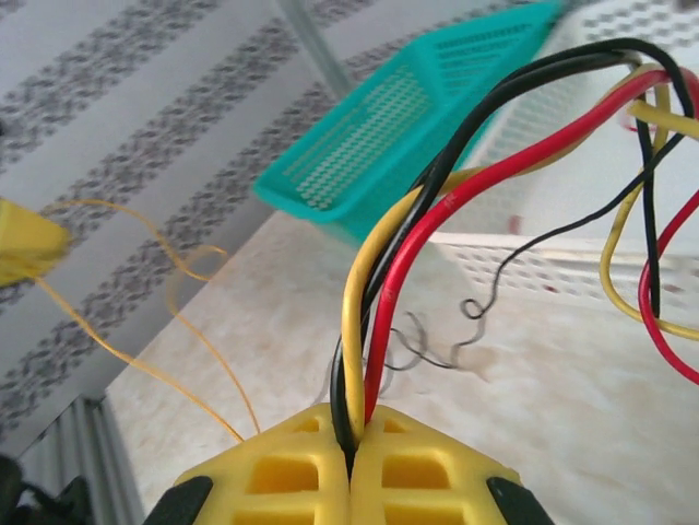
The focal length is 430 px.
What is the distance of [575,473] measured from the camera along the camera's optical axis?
9.37 inches

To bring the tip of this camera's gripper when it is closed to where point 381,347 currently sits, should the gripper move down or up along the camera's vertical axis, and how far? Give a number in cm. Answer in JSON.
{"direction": "up", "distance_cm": 2.2}

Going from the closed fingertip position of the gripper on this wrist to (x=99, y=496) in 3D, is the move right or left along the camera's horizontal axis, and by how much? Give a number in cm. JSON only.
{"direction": "left", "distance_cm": 27.8}

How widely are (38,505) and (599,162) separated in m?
0.639

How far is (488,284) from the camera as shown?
34.5cm

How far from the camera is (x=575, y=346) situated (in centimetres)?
28.8

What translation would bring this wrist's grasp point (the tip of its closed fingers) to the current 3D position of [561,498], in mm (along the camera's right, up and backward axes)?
(116, -91, -139)

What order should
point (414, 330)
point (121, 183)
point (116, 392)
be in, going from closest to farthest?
1. point (414, 330)
2. point (116, 392)
3. point (121, 183)

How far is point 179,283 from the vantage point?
29.81 inches

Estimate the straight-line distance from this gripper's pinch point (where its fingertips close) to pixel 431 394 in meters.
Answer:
0.248

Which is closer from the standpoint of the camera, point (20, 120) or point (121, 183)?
point (20, 120)

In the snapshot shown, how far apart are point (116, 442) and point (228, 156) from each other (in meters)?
0.487

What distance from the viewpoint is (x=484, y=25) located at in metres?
0.532

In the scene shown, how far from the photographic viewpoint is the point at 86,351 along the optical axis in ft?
2.256

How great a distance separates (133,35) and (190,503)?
776mm

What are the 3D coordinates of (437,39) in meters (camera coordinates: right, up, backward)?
(0.125, 0.323, -0.606)

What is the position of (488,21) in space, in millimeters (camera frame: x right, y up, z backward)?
(171, 302, -523)

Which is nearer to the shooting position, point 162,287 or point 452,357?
point 452,357

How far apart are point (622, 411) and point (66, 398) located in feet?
2.497

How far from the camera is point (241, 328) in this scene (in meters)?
0.552

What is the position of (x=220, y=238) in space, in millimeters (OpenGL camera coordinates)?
(-238, 52, -788)

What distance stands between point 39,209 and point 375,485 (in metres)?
0.732

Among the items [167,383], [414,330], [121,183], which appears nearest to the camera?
[414,330]

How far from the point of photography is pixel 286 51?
2.628ft

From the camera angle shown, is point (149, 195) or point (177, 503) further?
point (149, 195)

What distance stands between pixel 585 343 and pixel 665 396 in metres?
0.055

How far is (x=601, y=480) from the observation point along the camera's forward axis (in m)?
0.229
